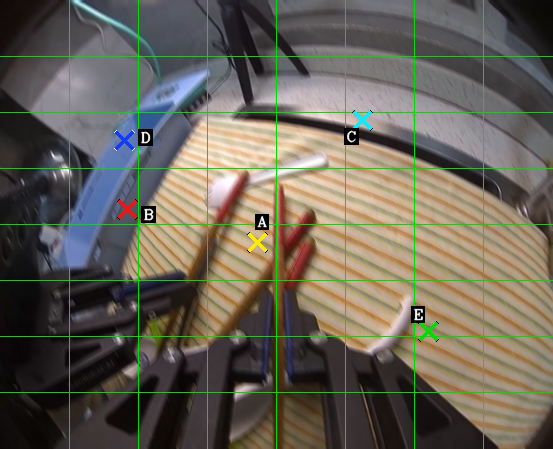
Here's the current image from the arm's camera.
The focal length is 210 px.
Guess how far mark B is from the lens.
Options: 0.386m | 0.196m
0.196m
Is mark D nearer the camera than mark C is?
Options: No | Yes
No
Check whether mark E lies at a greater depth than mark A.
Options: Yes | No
No
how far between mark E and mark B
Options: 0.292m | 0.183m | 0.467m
0.292m
